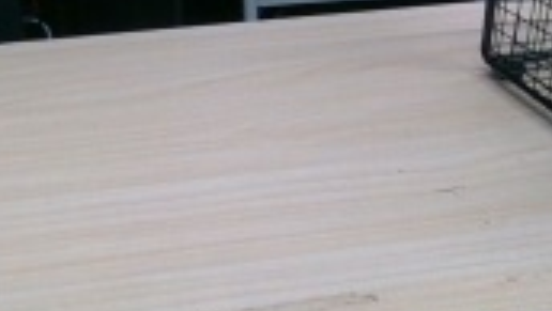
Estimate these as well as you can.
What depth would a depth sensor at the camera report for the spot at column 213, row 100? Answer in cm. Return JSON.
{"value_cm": 38.2}
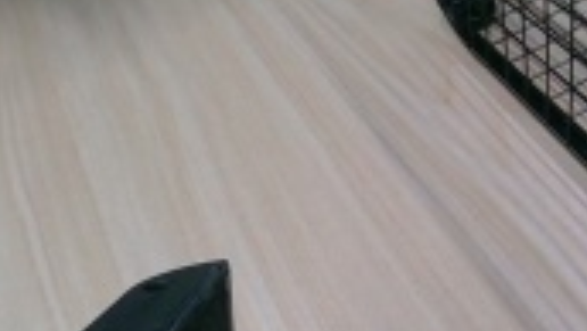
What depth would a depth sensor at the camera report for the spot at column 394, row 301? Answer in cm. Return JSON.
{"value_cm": 22.0}
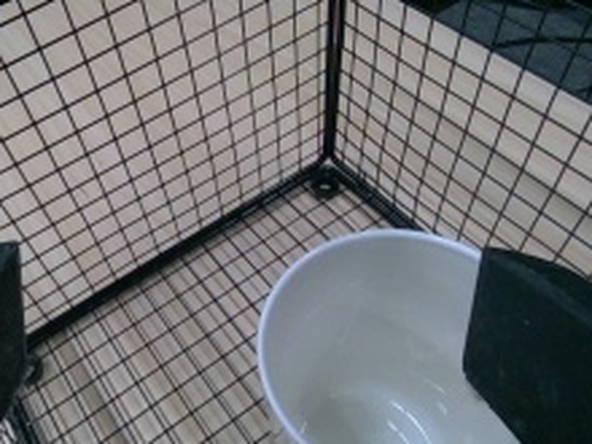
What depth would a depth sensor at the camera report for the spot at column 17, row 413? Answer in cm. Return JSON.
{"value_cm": 24.0}
